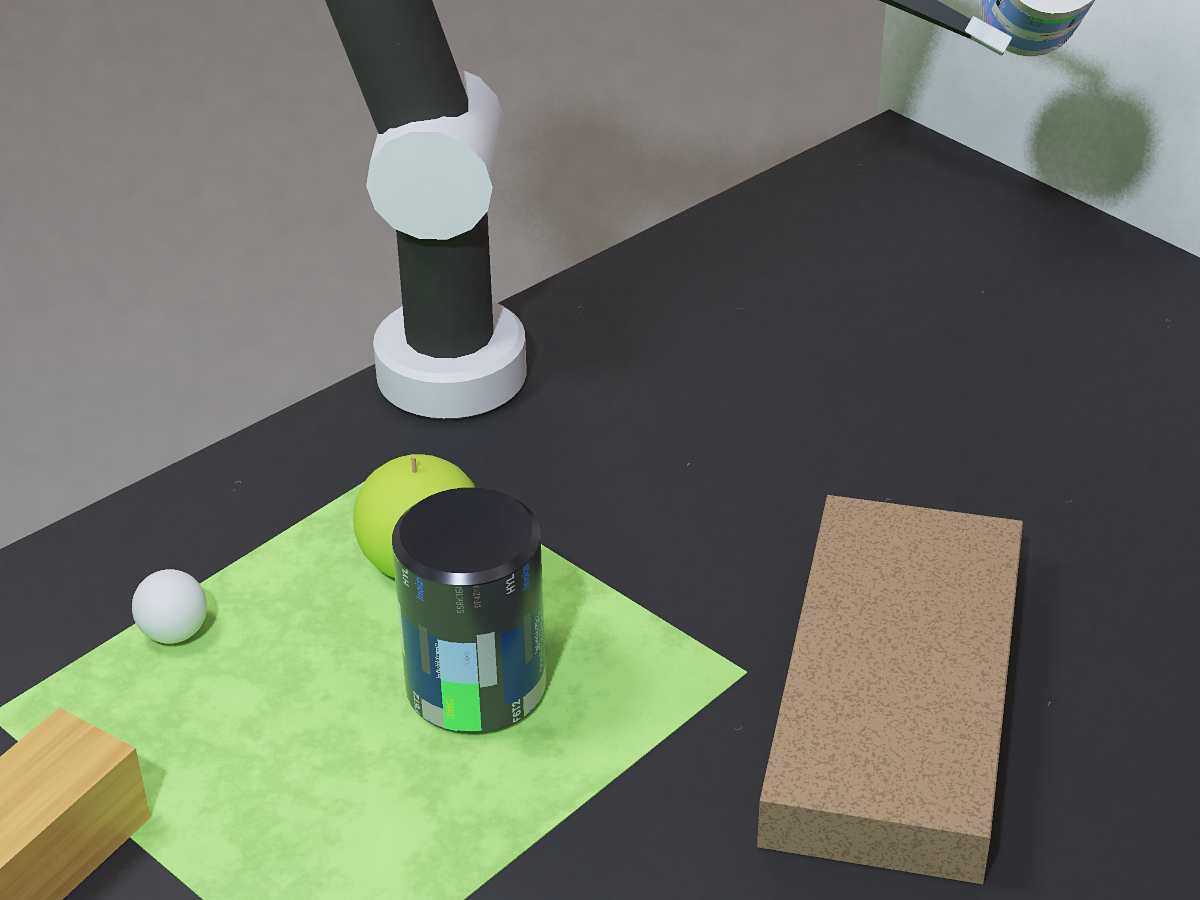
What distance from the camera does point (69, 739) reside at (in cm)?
100.4

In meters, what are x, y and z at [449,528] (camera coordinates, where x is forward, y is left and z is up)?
(1.031, 0.075, -0.039)

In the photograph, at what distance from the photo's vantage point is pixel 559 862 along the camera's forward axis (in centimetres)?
100.5

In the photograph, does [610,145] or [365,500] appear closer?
[365,500]

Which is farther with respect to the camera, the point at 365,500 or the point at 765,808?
the point at 365,500

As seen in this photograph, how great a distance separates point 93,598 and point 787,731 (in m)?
0.402

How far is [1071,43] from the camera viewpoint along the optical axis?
1.425 meters

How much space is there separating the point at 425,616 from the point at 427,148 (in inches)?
11.50

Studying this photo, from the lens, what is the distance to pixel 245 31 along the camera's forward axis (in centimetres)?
309.5

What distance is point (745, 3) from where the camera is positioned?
10.338ft

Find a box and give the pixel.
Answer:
(896, 691)

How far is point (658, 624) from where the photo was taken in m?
1.136

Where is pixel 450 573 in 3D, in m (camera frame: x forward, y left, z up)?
(1.005, 0.072, -0.060)

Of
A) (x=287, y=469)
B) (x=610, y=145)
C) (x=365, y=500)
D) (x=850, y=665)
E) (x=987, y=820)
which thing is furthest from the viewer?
(x=610, y=145)

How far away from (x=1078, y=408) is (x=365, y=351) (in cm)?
129.5

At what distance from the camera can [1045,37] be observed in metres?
1.117

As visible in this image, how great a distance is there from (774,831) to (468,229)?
0.404m

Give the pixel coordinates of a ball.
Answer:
[169, 606]

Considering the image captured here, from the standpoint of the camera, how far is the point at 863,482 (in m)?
1.232
